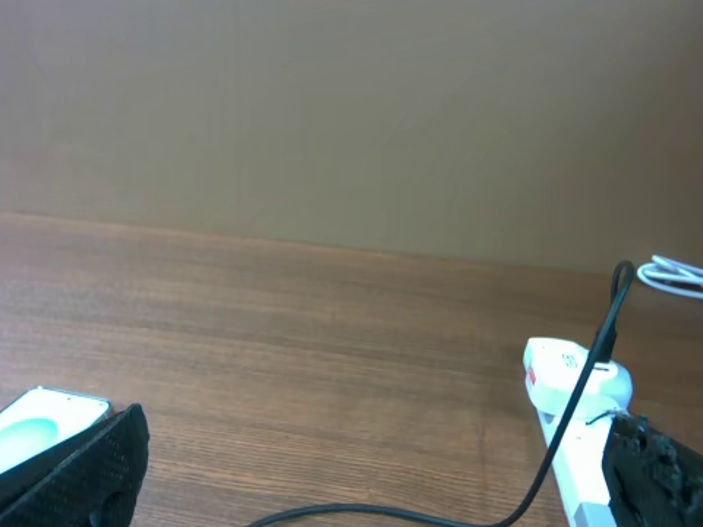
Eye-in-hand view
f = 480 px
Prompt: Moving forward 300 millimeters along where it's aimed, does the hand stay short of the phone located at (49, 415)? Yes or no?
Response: no

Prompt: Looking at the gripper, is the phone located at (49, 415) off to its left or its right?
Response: left

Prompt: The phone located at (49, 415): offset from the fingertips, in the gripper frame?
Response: 227 millimeters left; 159 millimeters down; 177 millimeters forward

